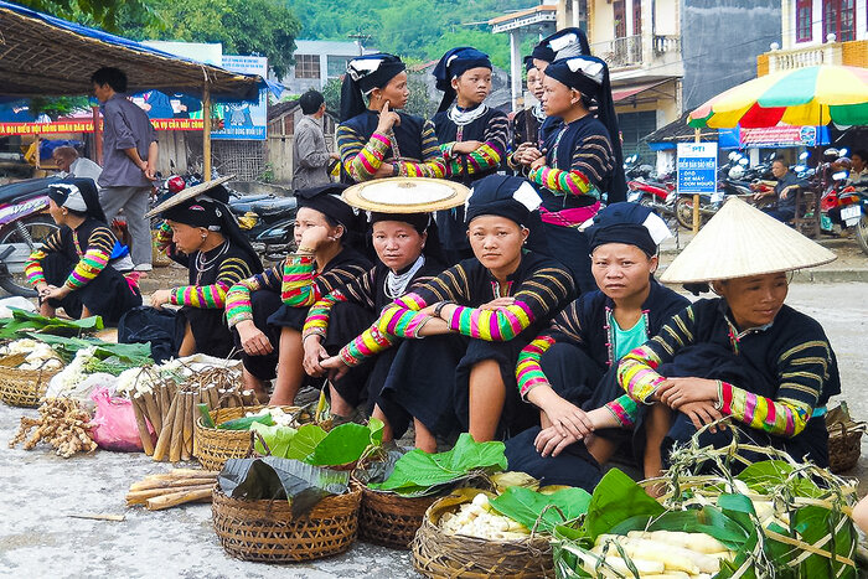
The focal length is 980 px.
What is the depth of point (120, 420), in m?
4.711
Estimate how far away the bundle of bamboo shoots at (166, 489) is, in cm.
391.2
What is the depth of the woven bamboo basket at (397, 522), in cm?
340.0
